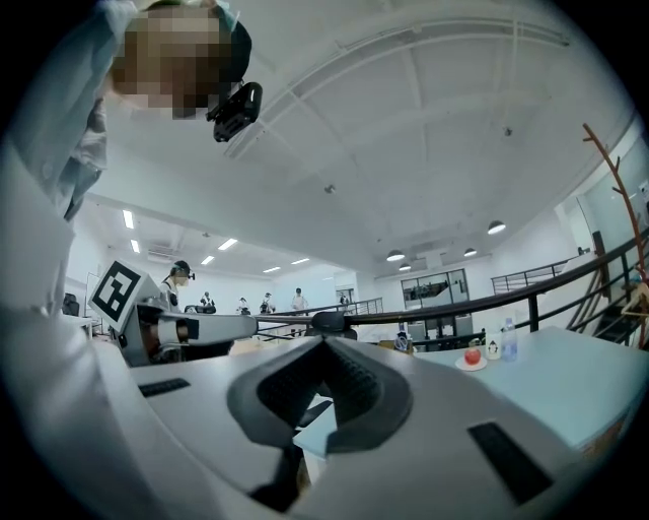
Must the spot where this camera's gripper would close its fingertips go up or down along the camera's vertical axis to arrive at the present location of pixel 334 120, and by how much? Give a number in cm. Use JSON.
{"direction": "up", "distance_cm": 222.2}

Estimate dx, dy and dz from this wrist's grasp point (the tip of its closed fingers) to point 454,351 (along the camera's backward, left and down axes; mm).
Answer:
(-581, -784, 512)

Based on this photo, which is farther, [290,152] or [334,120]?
[290,152]

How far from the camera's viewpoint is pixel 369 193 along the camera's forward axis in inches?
141.39

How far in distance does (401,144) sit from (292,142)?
6.520 feet

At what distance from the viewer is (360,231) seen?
205.44 inches

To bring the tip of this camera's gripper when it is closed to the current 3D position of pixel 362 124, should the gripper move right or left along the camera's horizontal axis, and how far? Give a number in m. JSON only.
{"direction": "right", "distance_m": 0.576}

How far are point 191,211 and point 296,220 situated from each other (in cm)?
199.0

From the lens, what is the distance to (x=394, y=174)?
3.024m

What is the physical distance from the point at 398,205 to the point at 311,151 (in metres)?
2.858

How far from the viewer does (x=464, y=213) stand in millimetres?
4216

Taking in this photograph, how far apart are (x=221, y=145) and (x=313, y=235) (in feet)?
8.382

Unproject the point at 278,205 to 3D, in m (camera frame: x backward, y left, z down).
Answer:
(-2.838, 0.966, -1.057)

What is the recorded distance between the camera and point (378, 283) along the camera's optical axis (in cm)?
729.7

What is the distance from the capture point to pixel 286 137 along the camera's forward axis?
2.077m

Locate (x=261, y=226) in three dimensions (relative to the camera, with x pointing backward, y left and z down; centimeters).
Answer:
(-250.5, 115.4, -56.3)

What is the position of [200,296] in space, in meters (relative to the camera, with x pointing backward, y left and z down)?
(-5.145, 5.237, 1.509)

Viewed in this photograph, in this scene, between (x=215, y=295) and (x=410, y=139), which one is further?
(x=215, y=295)

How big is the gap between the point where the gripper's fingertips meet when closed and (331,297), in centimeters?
617.5

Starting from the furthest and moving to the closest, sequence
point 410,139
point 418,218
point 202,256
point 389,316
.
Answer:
point 202,256
point 418,218
point 410,139
point 389,316

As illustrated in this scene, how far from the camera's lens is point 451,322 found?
6349 millimetres

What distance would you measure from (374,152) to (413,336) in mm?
8950

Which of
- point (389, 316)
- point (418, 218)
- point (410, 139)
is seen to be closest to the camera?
point (389, 316)

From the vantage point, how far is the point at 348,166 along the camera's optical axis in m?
2.813

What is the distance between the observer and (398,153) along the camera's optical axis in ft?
8.287

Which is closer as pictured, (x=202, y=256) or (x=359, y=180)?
(x=359, y=180)

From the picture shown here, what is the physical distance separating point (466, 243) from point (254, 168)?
820.4cm
